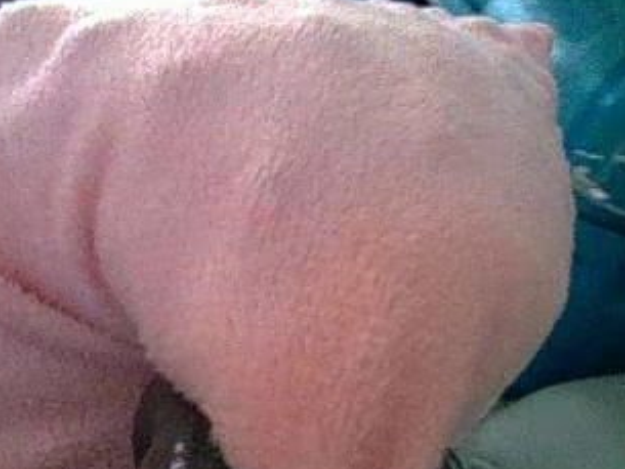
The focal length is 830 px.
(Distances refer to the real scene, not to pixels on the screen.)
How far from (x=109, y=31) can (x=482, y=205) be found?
0.154 feet

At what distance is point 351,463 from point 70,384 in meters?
0.05

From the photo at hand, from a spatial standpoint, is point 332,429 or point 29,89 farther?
point 29,89

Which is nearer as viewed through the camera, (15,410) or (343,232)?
(343,232)

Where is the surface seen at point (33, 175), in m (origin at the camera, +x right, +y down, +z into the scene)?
(-0.031, -0.007, 0.092)

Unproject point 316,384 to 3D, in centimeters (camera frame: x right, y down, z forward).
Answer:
(0.0, 1.1, 6.3)

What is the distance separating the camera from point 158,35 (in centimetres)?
8.9

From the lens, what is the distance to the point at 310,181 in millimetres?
70

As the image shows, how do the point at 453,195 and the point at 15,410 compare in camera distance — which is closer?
the point at 453,195

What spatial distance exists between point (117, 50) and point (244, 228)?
3.2 centimetres

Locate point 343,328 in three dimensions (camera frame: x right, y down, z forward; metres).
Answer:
(0.002, 0.007, 0.064)

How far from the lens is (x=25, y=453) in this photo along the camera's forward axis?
0.10 metres

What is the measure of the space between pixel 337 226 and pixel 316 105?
1.3 cm

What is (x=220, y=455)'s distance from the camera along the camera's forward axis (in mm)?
66

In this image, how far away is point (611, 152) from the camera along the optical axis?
22.90 inches

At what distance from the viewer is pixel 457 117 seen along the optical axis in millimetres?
78

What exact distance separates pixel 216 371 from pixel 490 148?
32mm

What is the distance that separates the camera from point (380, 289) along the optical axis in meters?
0.07

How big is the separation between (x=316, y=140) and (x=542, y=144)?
27mm

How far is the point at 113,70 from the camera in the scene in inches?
3.51

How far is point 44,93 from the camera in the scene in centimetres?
9.4
